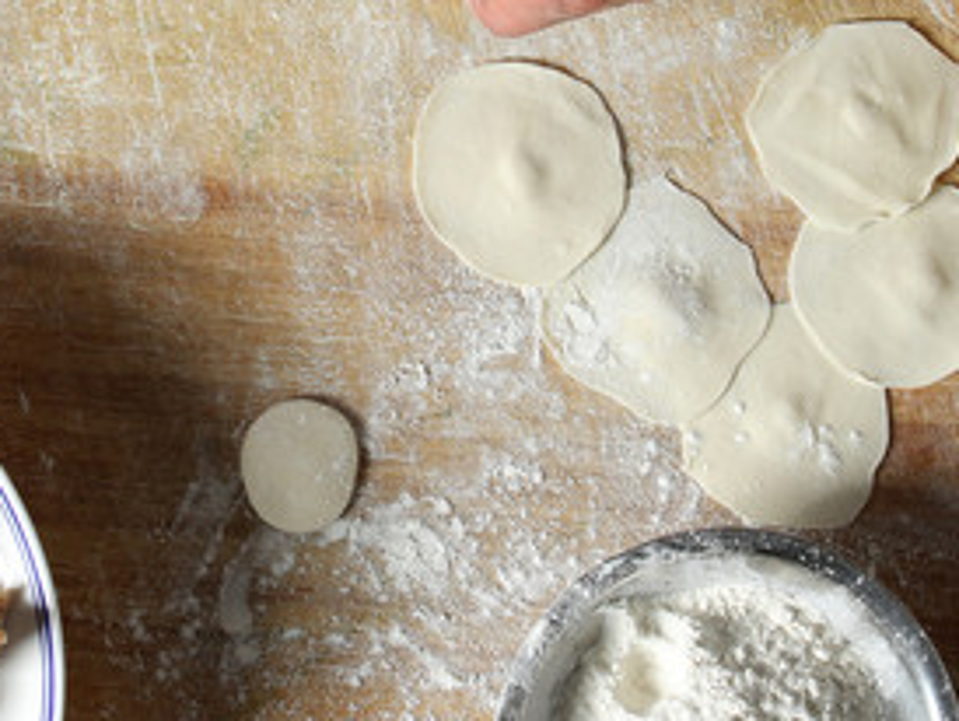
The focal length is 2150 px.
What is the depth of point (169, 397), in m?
0.834
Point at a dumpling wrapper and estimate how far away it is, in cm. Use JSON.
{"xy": [659, 309], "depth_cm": 83.7}
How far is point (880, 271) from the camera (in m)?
0.840
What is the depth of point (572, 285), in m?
0.845
